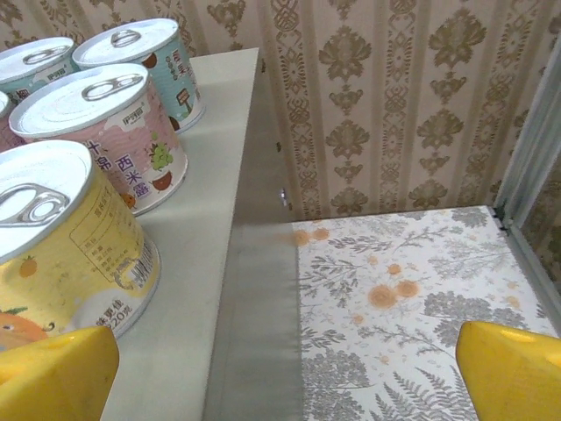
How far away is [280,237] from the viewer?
386mm

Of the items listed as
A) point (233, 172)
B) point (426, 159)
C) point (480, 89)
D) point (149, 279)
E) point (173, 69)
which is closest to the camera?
point (149, 279)

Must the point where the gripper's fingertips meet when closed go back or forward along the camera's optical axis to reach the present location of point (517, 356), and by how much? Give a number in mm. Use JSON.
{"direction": "back", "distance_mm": 23}

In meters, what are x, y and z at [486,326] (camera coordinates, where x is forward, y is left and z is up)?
(0.083, -0.050, -0.029)

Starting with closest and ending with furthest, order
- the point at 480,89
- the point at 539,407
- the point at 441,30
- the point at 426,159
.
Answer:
the point at 539,407, the point at 441,30, the point at 480,89, the point at 426,159

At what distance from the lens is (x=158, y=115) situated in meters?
0.192

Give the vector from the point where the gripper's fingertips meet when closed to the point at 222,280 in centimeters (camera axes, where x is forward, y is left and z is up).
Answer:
(6.5, 2.9, 0.3)

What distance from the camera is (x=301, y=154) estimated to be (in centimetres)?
56.8

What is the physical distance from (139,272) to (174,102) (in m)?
0.145

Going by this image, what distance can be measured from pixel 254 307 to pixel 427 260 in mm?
419

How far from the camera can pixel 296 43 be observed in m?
0.444

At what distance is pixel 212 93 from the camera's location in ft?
0.978

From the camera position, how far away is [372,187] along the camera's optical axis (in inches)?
24.19

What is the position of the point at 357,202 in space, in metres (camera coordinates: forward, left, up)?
(0.642, -0.139, 0.015)

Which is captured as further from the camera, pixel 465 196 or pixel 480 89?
pixel 465 196

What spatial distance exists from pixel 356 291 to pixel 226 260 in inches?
15.93

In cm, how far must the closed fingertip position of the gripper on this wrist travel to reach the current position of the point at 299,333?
40.4

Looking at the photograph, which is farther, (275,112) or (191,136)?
(275,112)

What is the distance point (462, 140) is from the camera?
1.773 feet

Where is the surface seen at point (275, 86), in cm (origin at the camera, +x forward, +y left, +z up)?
(48.6, 1.0, 17.6)

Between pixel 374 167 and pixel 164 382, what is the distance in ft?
1.689

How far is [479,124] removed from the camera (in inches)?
20.44

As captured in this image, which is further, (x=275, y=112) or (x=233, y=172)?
(x=275, y=112)

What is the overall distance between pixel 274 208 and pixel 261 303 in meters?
0.135

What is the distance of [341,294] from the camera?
1.746 ft

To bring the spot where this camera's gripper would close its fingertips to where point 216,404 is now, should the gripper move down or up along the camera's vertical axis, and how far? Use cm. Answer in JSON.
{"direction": "down", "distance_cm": 3.9}
